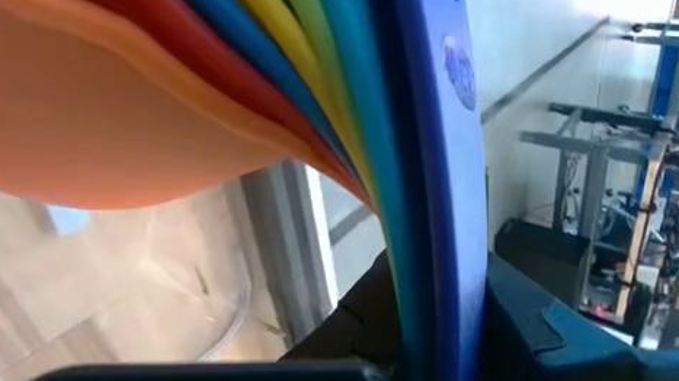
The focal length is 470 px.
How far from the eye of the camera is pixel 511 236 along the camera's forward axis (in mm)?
2791

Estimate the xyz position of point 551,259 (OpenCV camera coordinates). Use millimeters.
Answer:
(1228, 399, 2609)

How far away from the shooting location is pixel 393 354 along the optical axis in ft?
0.197

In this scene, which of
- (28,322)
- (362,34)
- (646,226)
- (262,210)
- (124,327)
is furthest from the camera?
(646,226)

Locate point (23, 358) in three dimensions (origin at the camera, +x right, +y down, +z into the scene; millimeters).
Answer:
(-95, 51, 154)

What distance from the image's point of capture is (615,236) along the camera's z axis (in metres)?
2.978

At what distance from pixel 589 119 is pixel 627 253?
0.933 m

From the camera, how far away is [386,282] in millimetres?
82

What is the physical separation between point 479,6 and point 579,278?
63.09 inches

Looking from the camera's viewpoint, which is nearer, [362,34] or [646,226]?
[362,34]

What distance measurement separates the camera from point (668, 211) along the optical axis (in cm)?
287.7

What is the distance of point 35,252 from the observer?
0.149 meters

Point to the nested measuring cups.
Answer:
[279,51]

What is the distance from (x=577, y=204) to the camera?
2.998m

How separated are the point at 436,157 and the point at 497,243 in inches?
114.60

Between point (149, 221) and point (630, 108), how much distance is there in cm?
428.4

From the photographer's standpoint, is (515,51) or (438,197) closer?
(438,197)

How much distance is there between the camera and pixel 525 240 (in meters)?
2.742
